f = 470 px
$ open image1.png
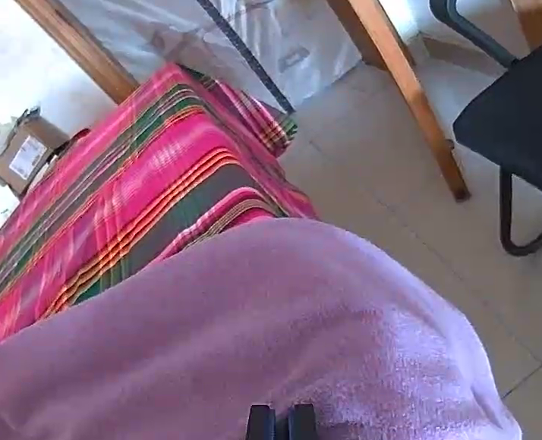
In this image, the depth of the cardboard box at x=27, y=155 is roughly 130.6 cm.
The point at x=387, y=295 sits 15.4 cm from the camera.
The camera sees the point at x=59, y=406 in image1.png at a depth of 18.9 cm.
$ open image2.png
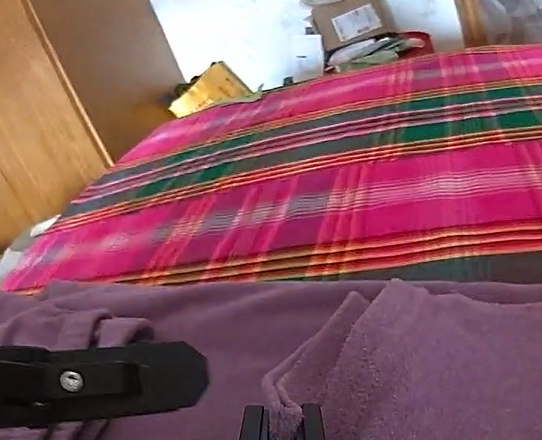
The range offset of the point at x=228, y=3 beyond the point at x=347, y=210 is 112.0 cm.
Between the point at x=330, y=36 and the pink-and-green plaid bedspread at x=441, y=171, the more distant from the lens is the point at x=330, y=36.
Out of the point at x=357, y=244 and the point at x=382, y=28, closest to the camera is the point at x=357, y=244.
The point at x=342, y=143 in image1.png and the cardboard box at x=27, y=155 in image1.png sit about 102.7 cm from each other.
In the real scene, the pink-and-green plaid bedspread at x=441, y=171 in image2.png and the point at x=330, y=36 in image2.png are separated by 109.2 cm, point to point.
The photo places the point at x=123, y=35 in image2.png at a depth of 133.5 cm.
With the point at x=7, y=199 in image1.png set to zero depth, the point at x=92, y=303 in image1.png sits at -114.4 cm.
